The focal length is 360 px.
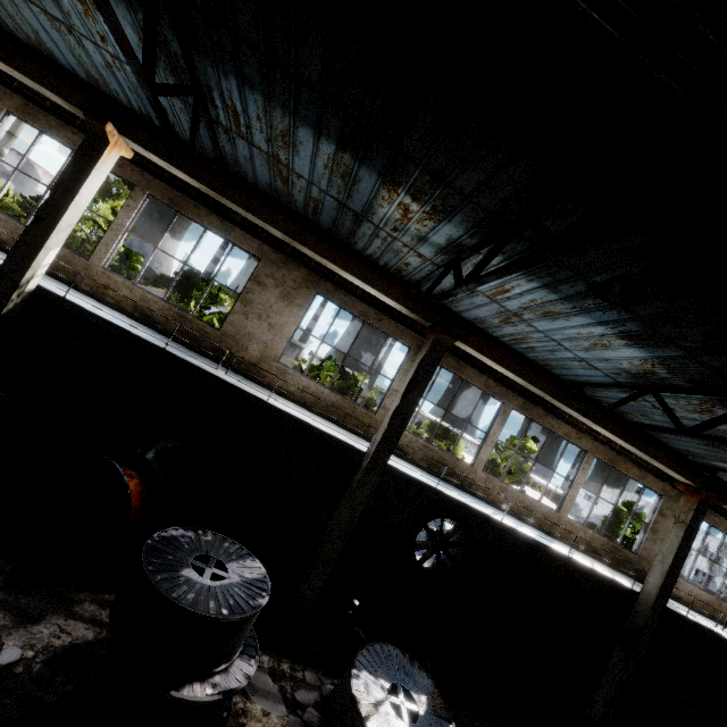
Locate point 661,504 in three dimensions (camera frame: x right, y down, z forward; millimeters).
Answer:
(12087, 5733, 14734)

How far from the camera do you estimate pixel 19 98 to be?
10164 millimetres

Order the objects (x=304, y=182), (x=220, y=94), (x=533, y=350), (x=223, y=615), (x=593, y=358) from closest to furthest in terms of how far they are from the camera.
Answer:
(x=223, y=615), (x=220, y=94), (x=304, y=182), (x=593, y=358), (x=533, y=350)

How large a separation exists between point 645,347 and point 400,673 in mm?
8923

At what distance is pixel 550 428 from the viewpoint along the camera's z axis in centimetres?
1366

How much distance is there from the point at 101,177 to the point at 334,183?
5245 mm

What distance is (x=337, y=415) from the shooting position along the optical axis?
12.1 metres

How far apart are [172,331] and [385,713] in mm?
10423

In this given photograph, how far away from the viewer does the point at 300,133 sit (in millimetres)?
7766

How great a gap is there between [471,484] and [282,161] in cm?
1182

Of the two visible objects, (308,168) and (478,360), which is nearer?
(308,168)

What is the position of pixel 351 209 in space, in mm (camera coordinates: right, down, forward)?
(-319, -4122, 9734)

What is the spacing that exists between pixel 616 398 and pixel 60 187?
1692cm

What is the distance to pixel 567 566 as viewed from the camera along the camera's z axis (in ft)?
45.6

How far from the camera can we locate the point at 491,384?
1316 cm

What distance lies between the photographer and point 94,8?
7324 millimetres

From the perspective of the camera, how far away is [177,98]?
8.90 m

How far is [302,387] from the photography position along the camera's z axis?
1182 centimetres

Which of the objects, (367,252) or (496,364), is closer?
(496,364)

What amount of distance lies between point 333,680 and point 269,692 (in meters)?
1.52

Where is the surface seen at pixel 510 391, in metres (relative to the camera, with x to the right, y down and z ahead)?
(5.39, 1.02, 13.31)

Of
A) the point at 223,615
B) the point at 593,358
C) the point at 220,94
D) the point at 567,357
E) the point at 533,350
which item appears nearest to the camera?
the point at 223,615

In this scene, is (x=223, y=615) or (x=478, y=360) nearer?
(x=223, y=615)
